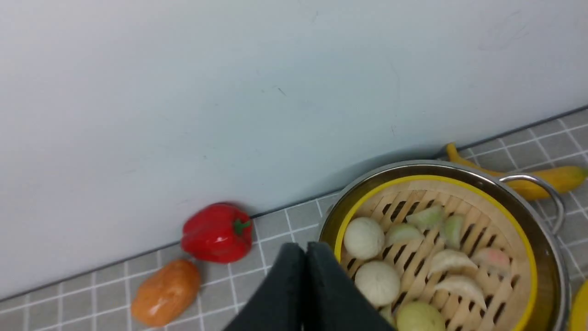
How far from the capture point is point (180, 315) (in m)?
0.53

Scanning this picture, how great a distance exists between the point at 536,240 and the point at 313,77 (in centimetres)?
28.9

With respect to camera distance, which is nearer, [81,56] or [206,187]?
[81,56]

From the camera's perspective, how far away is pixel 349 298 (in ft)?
0.28

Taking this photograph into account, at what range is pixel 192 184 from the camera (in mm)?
465

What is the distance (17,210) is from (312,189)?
0.33 metres

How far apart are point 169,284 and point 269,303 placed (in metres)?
0.45

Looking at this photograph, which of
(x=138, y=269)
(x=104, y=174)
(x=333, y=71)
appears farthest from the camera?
(x=138, y=269)

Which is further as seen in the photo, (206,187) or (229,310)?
(229,310)

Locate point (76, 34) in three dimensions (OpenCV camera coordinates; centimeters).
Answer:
(-13.7, -8.5, 26.2)

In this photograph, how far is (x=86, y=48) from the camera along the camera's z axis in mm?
273

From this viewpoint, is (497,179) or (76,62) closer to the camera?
(76,62)

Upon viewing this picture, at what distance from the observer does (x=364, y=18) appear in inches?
12.23

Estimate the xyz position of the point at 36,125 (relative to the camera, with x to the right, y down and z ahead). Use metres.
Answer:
(-0.200, -0.035, 0.322)

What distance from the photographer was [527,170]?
1.829 ft

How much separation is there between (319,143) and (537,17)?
9.16 inches

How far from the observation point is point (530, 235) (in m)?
0.44

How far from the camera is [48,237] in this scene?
47.9 cm

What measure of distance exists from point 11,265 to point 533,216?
0.61 meters

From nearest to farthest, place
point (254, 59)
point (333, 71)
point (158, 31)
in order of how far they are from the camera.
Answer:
point (158, 31) < point (254, 59) < point (333, 71)

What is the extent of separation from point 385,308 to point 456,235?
0.12m

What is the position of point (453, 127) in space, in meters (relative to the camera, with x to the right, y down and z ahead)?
(0.194, -0.054, 0.515)

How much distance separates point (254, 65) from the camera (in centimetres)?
32.6
